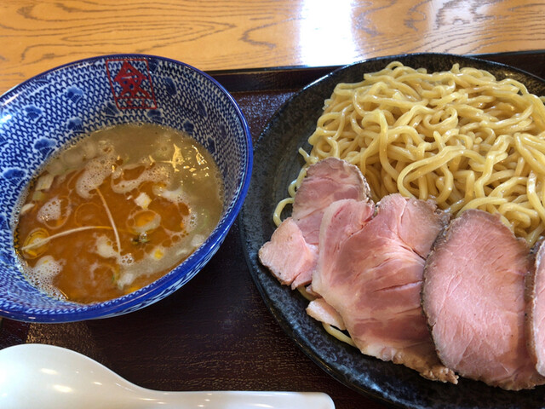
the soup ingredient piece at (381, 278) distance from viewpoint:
10.5in
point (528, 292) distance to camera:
9.7in
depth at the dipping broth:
10.7in
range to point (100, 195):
10.9in
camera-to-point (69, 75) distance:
11.1in
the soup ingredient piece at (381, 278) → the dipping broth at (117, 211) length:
5.6in
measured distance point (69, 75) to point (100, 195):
2.7in
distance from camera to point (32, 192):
11.0in
